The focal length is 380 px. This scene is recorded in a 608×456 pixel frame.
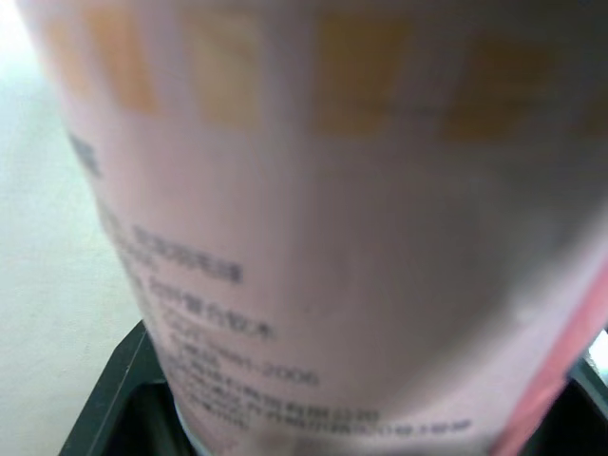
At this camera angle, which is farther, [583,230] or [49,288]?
[49,288]

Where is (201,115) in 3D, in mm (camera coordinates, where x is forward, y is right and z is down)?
(58, -16, -18)

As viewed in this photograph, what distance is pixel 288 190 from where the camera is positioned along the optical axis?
0.182 feet

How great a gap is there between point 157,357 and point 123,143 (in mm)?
38

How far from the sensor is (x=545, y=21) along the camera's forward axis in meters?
0.04

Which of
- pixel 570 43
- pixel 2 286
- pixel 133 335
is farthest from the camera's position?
pixel 2 286

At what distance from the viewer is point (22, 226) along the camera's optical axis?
5.52 inches

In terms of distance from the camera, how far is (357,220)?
2.12 inches

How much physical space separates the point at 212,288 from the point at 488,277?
0.04m

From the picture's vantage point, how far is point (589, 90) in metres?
0.05

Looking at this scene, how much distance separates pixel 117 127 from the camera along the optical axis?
6.8 centimetres

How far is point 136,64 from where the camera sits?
0.200ft

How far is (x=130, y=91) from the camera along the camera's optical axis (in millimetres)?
64

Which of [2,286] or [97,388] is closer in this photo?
[97,388]

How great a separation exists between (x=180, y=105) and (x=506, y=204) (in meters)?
0.05

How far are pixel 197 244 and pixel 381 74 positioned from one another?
0.04m

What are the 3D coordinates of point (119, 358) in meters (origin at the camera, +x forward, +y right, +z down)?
(0.062, -0.031, 0.022)

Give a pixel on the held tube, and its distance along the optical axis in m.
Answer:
(323,219), 0.055 m
